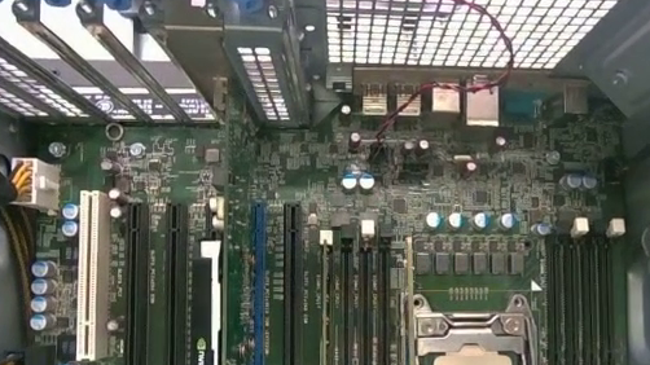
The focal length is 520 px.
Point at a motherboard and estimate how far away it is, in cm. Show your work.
Location: (276, 311)
Edges: (43, 345), (623, 289)
Apparent size = sqrt((623 - 43)**2 + (345 - 289)**2) = 583 px
True size ~ 31.2 cm
Distance from the camera = focal length * true size / apparent size = 520 * 31.2 / 583 = 27.8 cm
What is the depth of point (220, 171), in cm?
21.5
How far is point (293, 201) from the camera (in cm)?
27.8
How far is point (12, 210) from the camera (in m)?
0.253
